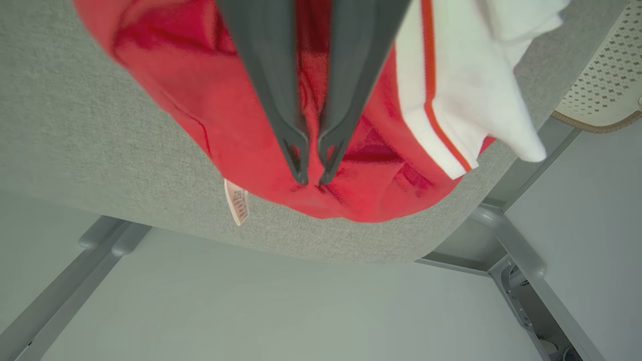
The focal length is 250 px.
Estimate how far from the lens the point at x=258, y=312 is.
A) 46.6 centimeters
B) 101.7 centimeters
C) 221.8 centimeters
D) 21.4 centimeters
A
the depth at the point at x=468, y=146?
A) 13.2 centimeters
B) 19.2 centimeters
A
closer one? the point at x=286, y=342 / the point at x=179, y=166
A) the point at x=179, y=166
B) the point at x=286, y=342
A
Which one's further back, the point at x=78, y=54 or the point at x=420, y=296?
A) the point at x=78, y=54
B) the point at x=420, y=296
B
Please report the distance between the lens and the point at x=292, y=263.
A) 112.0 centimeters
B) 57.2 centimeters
B
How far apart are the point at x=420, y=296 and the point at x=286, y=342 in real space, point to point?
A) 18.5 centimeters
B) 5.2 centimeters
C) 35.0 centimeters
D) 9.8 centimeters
C
